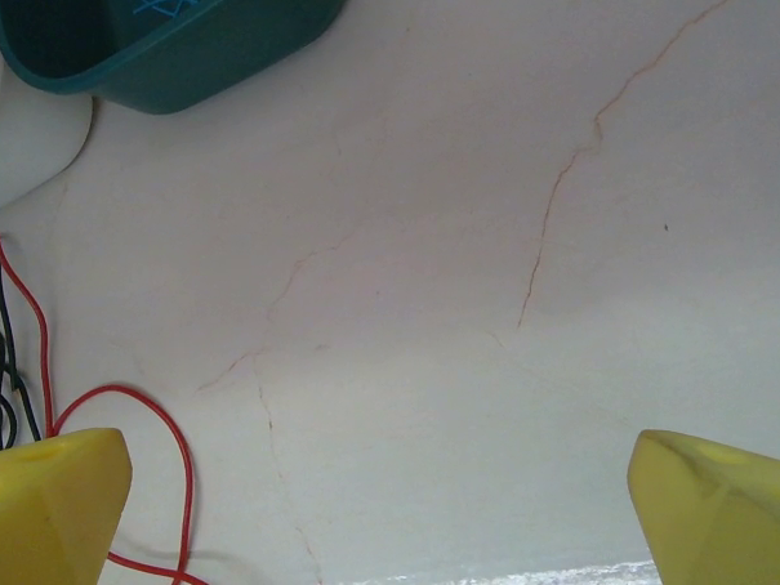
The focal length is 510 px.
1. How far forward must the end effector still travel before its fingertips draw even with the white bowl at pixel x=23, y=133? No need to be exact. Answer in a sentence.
Along where the gripper points, the separation between its tips and the white bowl is 18 cm.
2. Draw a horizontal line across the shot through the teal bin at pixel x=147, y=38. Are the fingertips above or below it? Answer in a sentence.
In the shot, the fingertips are below the teal bin at pixel x=147, y=38.
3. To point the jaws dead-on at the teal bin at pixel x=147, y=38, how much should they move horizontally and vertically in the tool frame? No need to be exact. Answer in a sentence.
The planar move that aligns the end effector with the teal bin is 9 cm to the left and 7 cm up.
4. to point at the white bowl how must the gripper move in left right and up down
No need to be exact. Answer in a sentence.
The planar move that aligns the end effector with the white bowl is 18 cm to the left and 2 cm up.
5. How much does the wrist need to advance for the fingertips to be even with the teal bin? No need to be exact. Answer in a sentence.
The gripper's remaining advance to be level with the teal bin is 14 cm.
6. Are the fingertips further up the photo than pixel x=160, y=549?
Yes.
